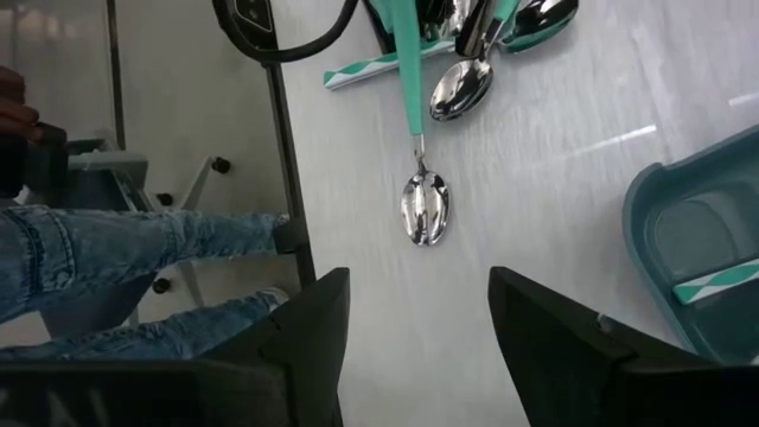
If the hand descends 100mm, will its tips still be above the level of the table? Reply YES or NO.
YES
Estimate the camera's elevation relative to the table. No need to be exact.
286mm
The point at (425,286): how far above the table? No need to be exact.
0mm
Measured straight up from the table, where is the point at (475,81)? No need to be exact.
15mm
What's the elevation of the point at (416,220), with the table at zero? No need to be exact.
15mm
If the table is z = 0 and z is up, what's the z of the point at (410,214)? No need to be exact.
15mm
